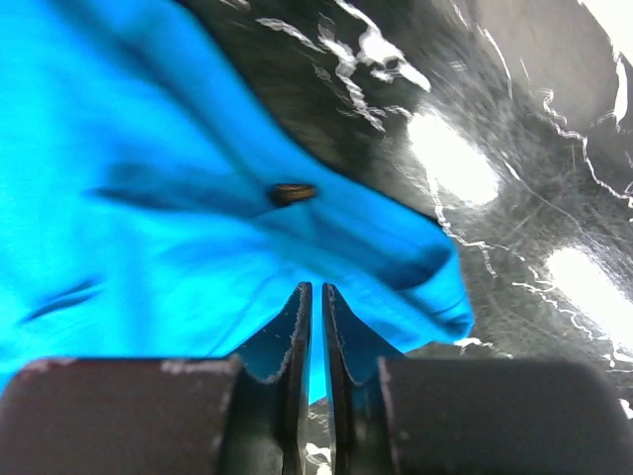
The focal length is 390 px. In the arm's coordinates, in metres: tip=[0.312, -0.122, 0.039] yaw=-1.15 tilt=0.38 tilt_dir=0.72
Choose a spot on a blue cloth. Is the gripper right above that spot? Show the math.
Blue cloth: pixel (148, 246)
Going straight down, the gripper lands at: (320, 270)
Error right in the image ≈ -0.073 m
Error up in the image ≈ 0.009 m
Image right, in the arm's axes = (cos(yaw), sin(yaw)) = (cos(-1.15), sin(-1.15)) = (0.408, -0.913)
Image up, in the arm's axes = (-sin(yaw), cos(yaw)) = (0.913, 0.408)
Move = error right × image right + error up × image up = -0.073 × (0.408, -0.913) + 0.009 × (0.913, 0.408) = (-0.022, 0.070) m
New position = tip + move = (0.312, -0.122) + (-0.022, 0.070) = (0.290, -0.052) m
Length of the move = √((-0.022)² + 0.070²) = 0.073 m
Lined up (within 0.02 m)? 0.073 ≥ 0.02, so no
